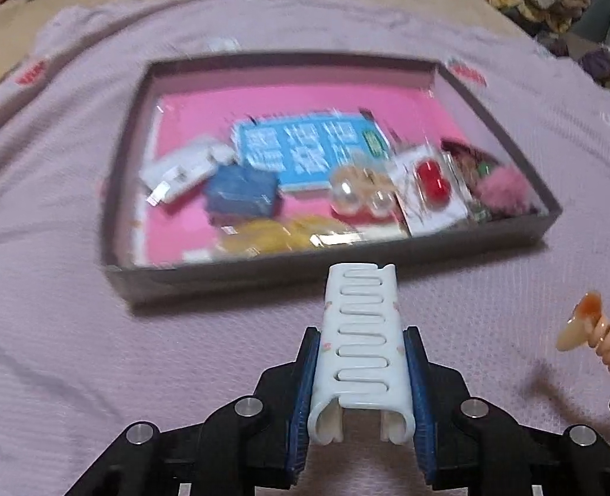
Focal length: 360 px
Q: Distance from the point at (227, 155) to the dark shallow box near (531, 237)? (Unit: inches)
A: About 9 in apart.
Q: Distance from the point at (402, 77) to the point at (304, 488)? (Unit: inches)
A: About 15 in apart.
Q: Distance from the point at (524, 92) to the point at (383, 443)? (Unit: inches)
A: About 19 in apart.
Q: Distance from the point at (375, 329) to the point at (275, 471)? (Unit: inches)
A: About 2 in apart.
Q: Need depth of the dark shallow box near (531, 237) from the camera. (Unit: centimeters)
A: 24 cm, roughly.
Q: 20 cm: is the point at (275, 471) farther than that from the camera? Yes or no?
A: no
